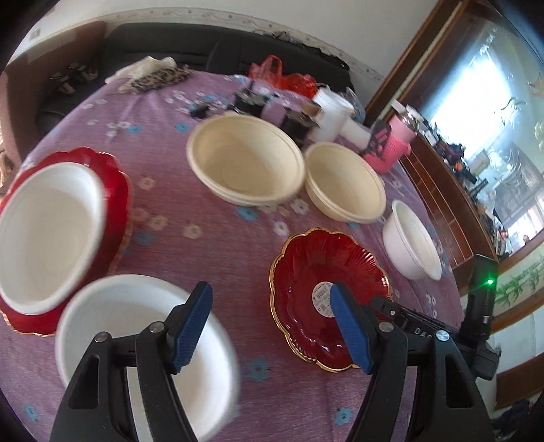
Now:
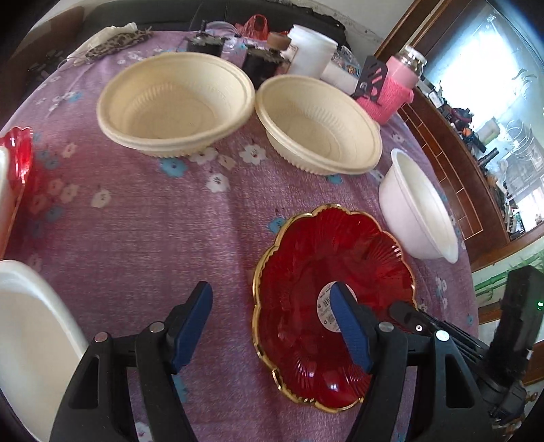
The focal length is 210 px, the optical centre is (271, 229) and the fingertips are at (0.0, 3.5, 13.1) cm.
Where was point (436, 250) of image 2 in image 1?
[422, 271]
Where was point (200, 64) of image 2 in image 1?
[261, 130]
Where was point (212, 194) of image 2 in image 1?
[278, 236]
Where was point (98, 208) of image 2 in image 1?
[192, 239]
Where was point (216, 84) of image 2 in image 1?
[274, 150]
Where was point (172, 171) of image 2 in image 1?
[247, 216]
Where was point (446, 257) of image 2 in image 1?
[432, 277]
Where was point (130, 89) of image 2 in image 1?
[208, 142]
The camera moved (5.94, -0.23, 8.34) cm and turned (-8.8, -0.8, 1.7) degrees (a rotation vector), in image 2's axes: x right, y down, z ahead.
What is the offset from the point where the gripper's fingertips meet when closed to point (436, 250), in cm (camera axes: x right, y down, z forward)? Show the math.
In image 1: (422, 271)
Lens distortion: too large to triangulate
Depth ≈ 15.4 cm
Right of the camera ≈ 15.8 cm
Down from the camera ≈ 2.0 cm
From the fingertips = (right, down, depth) - fingertips = (15.8, 2.0, 15.4) - (0.0, 3.5, 13.1) = (15.8, -1.5, 2.3) cm
Between the fingers? no
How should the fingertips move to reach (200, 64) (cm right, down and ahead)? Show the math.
In image 1: (261, 130)
Lens distortion: too large to triangulate
Depth ≈ 16.7 cm
Right of the camera ≈ -7.8 cm
Down from the camera ≈ -18.1 cm
From the fingertips = (right, down, depth) - fingertips = (-7.8, -18.1, 16.7) - (0.0, 3.5, 13.1) = (-7.8, -21.6, 3.6) cm
Between the fingers? no
